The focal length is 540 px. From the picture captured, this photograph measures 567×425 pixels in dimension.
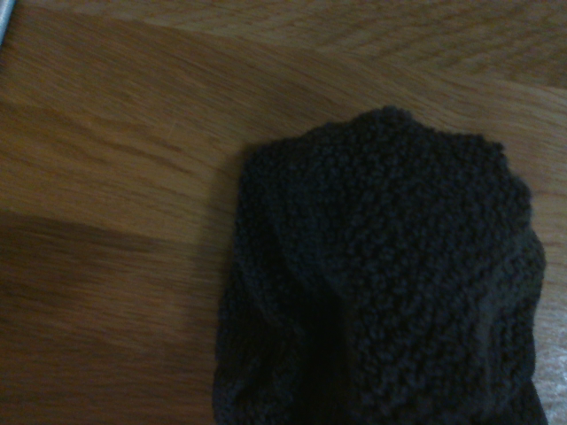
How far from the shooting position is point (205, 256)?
247 millimetres

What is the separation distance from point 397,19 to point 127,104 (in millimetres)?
140

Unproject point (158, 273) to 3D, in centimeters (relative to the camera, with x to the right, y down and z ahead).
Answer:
(-5.8, 3.0, 24.6)

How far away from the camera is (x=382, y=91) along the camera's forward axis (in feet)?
0.859

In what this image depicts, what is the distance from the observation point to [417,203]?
164 millimetres

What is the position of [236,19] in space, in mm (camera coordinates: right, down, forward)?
(-24, -94, 271)

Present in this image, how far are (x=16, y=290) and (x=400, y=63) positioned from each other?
0.210m

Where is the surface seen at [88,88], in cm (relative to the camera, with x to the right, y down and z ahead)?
(-9.6, -5.8, 26.4)

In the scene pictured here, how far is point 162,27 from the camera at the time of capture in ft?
0.887

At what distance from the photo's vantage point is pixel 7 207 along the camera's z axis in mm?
253

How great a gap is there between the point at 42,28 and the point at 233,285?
16.2 cm

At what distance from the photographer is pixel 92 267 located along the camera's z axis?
0.247 metres

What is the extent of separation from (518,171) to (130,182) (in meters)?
0.182

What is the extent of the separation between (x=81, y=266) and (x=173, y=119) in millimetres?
81

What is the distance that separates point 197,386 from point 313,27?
179 millimetres

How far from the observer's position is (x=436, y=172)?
169 mm

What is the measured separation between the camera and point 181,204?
0.828ft

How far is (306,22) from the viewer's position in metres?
0.270
